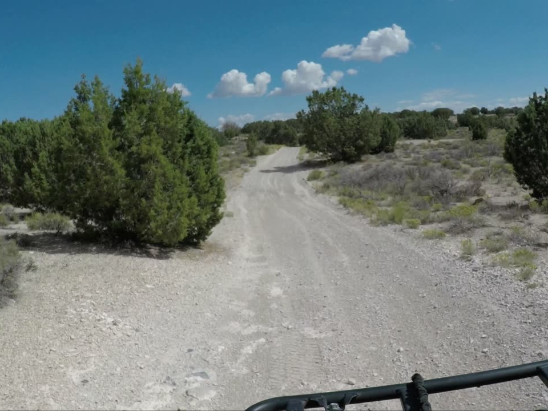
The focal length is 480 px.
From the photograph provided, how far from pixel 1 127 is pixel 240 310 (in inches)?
789

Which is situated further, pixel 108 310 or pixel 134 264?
pixel 134 264

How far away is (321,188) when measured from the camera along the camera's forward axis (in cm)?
2486

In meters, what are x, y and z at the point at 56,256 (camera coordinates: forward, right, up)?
(9.66, -4.20, -0.98)

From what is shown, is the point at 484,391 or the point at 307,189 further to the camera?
the point at 307,189

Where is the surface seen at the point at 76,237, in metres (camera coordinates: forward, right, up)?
(11.08, -4.37, -0.70)

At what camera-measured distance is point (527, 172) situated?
15.7m

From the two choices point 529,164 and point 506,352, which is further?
point 529,164

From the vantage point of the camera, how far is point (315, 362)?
6.03 m

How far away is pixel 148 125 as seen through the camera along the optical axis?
10592 mm

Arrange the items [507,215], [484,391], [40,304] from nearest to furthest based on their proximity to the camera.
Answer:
[484,391] < [40,304] < [507,215]

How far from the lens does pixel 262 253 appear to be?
1214cm

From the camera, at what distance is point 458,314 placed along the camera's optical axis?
282 inches

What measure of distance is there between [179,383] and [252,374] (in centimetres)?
84

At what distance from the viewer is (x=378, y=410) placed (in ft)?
15.9

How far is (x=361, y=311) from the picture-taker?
7703 mm

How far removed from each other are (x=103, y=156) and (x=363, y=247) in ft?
21.0

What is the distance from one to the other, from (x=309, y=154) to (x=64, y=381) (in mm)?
44360

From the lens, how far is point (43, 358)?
19.5 feet

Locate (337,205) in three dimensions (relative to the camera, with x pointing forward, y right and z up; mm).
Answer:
(19656, 2582, 13)

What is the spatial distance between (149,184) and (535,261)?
8.04 m

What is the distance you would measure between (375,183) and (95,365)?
19281mm

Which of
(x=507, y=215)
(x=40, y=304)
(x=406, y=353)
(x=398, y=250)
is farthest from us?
(x=507, y=215)
